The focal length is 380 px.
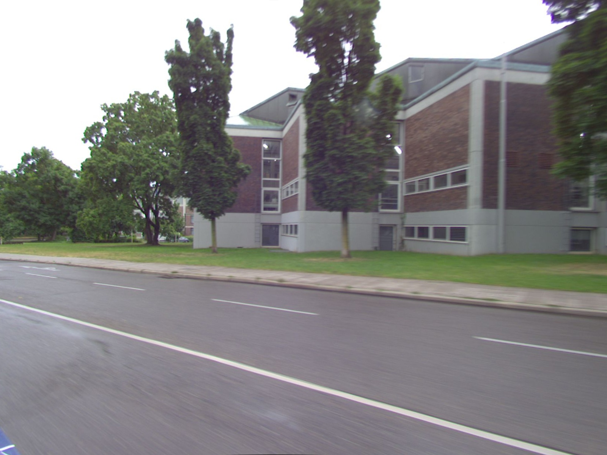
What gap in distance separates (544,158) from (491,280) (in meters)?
11.5

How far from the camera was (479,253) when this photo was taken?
19.0 meters

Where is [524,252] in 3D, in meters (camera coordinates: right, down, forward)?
(10.84, 1.19, 19.54)

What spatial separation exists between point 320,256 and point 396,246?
6.11m

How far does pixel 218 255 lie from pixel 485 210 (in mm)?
15763

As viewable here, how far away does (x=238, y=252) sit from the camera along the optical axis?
2768 centimetres

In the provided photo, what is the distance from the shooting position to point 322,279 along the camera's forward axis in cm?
1303

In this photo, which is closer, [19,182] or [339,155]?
[339,155]

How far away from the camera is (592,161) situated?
13.3 metres

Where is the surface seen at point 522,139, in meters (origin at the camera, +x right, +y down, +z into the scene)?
(10.75, -4.23, 19.47)

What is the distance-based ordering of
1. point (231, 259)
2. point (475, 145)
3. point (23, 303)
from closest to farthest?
point (23, 303)
point (475, 145)
point (231, 259)

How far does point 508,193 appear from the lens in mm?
19374

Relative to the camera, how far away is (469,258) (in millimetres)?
18745

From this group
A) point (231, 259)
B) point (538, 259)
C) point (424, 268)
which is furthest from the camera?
point (231, 259)

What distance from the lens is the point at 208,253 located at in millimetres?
26974

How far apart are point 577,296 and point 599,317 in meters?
1.84

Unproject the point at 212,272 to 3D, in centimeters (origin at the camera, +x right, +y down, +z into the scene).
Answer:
(-387, 186, 1577)

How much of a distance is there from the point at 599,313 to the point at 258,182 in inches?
1000

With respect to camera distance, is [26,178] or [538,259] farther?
[26,178]

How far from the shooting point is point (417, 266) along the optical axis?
51.3 ft

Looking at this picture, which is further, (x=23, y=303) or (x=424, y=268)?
(x=424, y=268)

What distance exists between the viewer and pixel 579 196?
71.1 feet

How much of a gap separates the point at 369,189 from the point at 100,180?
3119 cm
